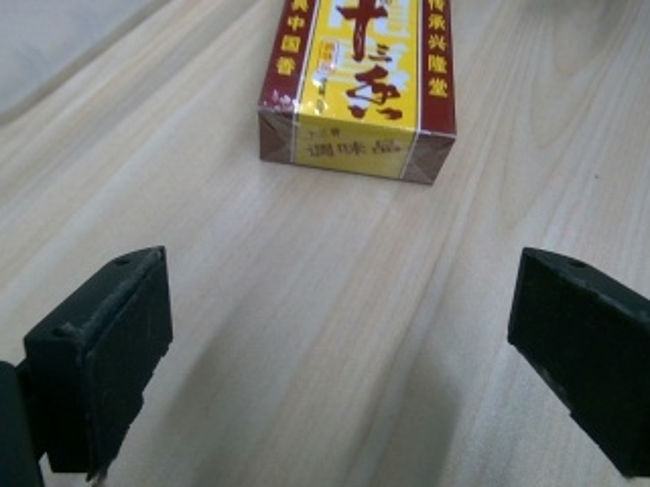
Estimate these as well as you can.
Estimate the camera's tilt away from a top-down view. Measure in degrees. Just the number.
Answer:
29
